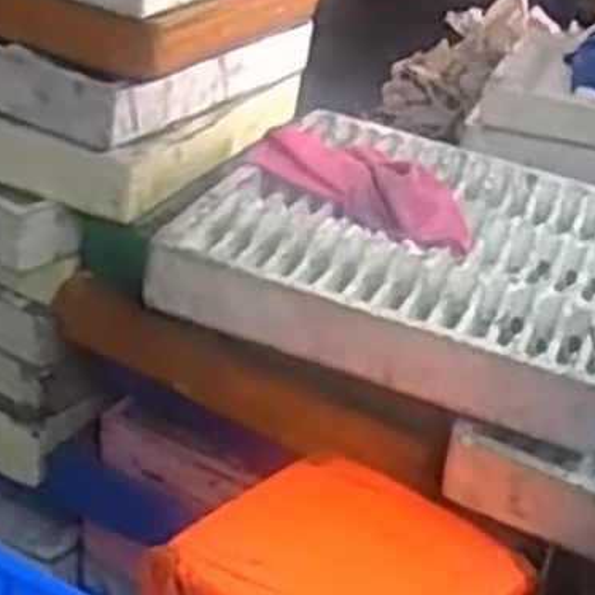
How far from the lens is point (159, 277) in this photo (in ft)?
4.58

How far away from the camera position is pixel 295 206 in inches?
62.65

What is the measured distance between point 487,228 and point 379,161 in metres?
0.17

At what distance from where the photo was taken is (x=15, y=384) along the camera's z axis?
179.3 cm

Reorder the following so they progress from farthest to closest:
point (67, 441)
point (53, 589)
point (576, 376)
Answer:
1. point (67, 441)
2. point (576, 376)
3. point (53, 589)

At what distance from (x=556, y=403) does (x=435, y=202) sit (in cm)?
38.2

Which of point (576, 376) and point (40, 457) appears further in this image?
point (40, 457)

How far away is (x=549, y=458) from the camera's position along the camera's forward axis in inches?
53.59

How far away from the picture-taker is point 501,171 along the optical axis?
173.7 centimetres

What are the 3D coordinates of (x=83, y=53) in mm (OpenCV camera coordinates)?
(-270, -307, 1567)

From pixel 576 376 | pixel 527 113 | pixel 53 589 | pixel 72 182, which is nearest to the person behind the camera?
pixel 53 589

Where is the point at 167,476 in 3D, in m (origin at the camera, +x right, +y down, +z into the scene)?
(-0.173, 0.237, 1.704)

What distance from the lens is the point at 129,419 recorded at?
1738 millimetres

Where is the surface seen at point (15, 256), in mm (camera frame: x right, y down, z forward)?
(-366, -53, 1637)

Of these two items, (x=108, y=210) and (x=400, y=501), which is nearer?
(x=400, y=501)

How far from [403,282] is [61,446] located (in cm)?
60.8

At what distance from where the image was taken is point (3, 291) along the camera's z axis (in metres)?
1.77

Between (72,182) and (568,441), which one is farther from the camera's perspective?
(72,182)

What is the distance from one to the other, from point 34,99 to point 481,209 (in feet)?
1.96

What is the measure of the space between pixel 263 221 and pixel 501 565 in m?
0.49

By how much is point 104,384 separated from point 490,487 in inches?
24.52

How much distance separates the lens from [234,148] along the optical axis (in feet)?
5.91

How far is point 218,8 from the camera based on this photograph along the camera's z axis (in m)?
1.67
